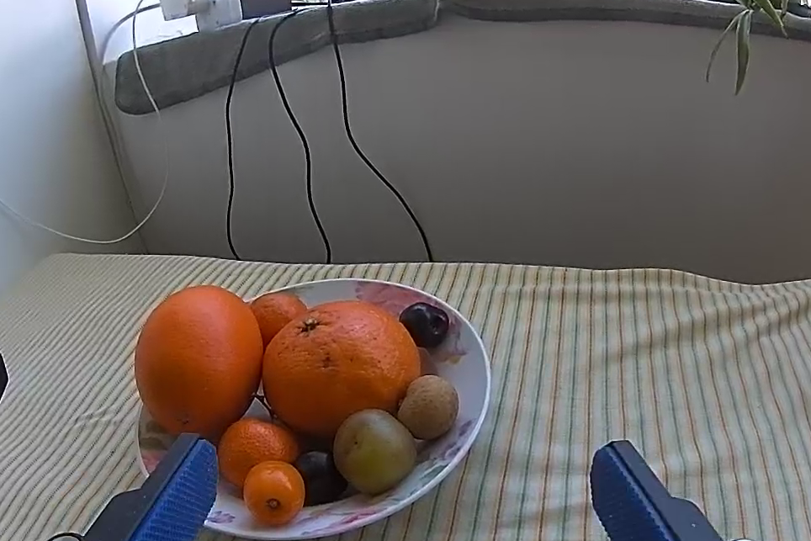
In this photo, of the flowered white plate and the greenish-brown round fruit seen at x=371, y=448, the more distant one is the flowered white plate.
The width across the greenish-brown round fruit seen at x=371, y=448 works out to 3.2 cm.
